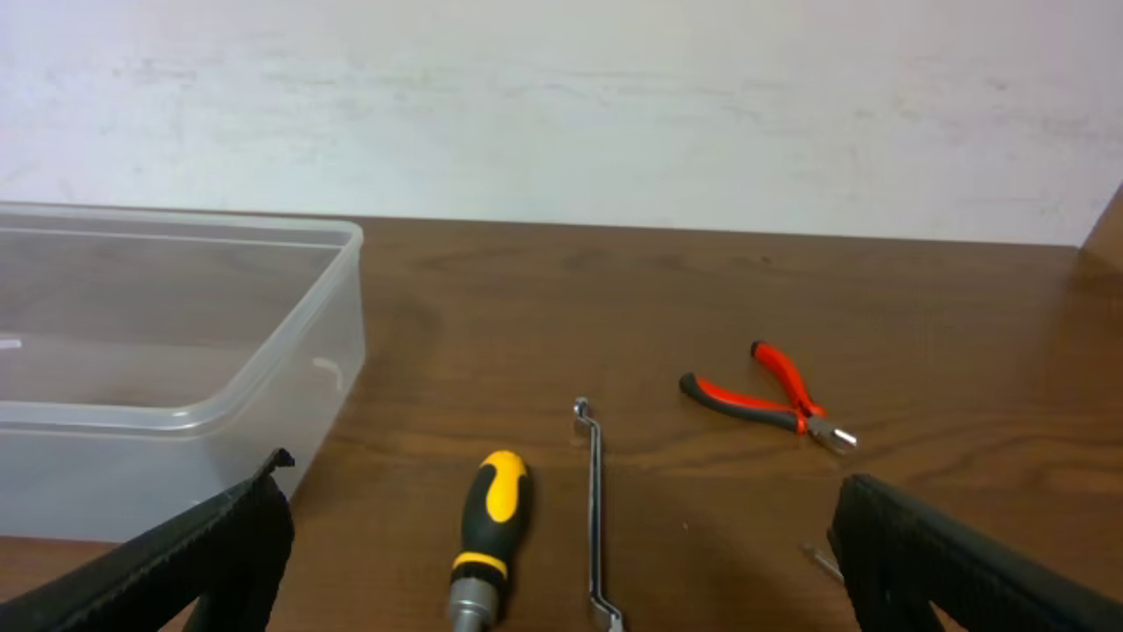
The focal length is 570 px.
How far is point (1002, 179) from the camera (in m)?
0.570
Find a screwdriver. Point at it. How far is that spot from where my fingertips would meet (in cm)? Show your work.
Where the fingertips would meet: at (555, 523), depth: about 9.5 cm
Screwdriver: at (497, 508), depth: about 26.1 cm
Ahead = object depth - fingertip depth = 26.1 - 9.5 = 16.6 cm
Right of the fingertips: about -2.7 cm
Down from the fingertips: about 5.4 cm
Distance = sqrt(ahead^2 + right^2 + down^2) = sqrt(16.6^2 + (-2.7)^2 + 5.4^2) = 17.7 cm
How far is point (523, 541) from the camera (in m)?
0.278
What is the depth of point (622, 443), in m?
0.338
